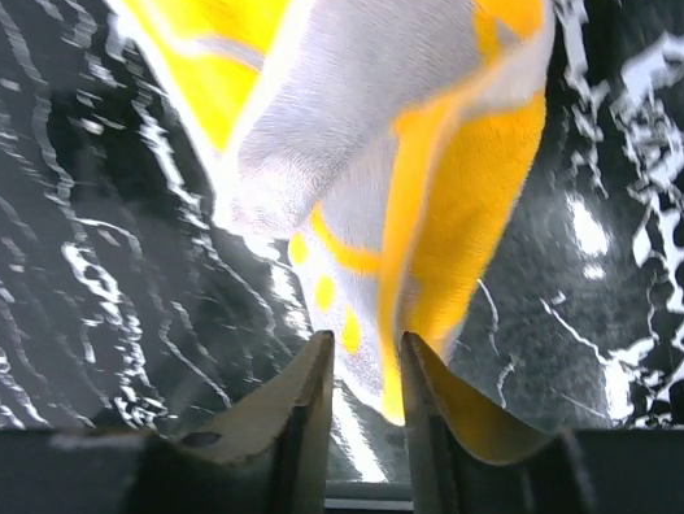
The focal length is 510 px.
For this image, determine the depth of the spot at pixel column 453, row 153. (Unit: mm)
159 millimetres
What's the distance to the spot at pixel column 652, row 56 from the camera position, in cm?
16.8 centimetres
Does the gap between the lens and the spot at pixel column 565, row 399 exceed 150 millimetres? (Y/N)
Y
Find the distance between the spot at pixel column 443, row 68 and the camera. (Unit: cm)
17.6 centimetres
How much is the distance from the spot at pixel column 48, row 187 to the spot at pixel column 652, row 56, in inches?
11.9 inches
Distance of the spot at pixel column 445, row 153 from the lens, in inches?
6.2 inches
